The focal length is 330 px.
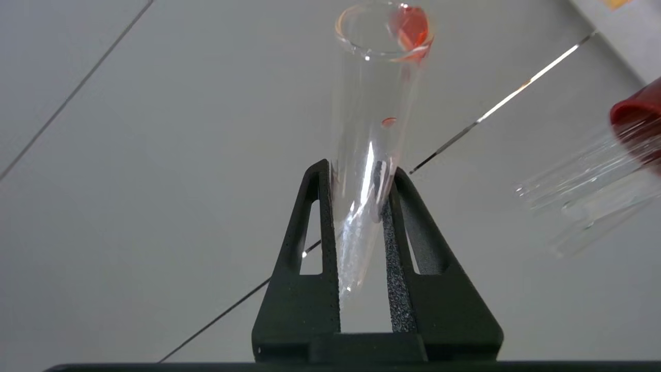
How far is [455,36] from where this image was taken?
375mm

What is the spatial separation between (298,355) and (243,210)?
15.92 inches

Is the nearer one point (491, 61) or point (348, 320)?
point (491, 61)

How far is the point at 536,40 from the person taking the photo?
0.358 m

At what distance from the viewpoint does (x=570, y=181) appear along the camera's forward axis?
1.196 ft

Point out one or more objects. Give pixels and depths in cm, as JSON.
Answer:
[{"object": "cup", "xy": [589, 191], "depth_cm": 36.0}]

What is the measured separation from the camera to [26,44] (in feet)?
1.522

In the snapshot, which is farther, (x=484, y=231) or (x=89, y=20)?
(x=89, y=20)

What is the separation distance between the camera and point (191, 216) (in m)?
0.472

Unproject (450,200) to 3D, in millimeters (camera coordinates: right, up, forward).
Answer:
(147, -20, 397)

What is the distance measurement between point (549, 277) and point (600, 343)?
9.0 centimetres

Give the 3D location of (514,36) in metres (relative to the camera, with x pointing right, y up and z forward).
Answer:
(0.205, 0.161, 0.362)

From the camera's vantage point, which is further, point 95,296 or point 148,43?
point 95,296

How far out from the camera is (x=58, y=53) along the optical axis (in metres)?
0.458

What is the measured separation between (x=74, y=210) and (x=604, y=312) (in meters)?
0.713

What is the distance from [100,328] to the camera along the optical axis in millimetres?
531

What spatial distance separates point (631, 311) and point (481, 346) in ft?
1.439

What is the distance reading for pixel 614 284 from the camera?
14.33 inches
